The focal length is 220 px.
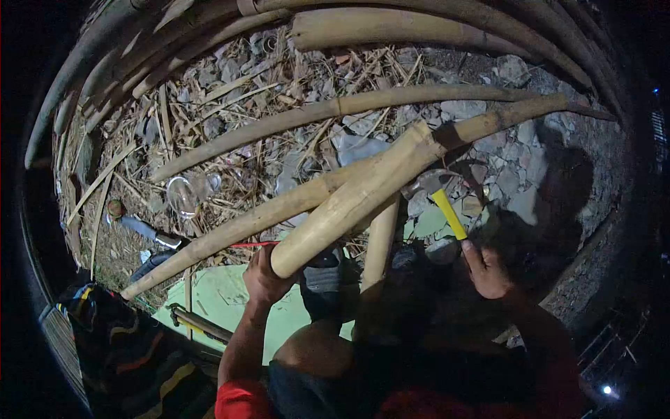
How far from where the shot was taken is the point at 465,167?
450 mm

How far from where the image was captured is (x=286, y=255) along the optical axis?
1.318ft

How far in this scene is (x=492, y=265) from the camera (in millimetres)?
290

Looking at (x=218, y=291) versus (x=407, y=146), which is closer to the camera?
(x=407, y=146)

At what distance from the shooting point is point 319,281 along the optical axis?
48.3 centimetres

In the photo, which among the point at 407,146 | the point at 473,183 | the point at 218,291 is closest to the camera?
the point at 407,146

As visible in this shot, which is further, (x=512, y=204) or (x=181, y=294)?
(x=181, y=294)

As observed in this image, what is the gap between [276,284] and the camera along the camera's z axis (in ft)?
1.370

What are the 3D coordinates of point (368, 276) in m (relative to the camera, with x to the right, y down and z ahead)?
(0.045, 0.162, 0.487)

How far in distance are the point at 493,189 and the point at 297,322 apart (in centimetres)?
63.7

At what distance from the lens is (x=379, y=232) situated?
45.2 centimetres

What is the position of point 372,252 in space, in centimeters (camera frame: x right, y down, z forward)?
(5.2, 9.9, 46.9)

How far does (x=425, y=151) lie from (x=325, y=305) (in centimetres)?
44.7

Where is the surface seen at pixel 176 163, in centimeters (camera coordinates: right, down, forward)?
(-41.5, -10.6, 38.3)

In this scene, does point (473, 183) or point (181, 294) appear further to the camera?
point (181, 294)

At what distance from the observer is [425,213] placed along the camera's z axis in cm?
51.7

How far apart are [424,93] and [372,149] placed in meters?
0.162

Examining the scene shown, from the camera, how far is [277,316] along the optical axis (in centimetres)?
55.0

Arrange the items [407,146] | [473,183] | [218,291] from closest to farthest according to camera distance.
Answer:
[407,146] < [473,183] < [218,291]

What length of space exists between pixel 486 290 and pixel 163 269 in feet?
2.894

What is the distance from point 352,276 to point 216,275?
40.5 cm

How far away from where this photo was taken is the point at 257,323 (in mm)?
367

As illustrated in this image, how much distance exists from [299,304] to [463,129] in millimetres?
586
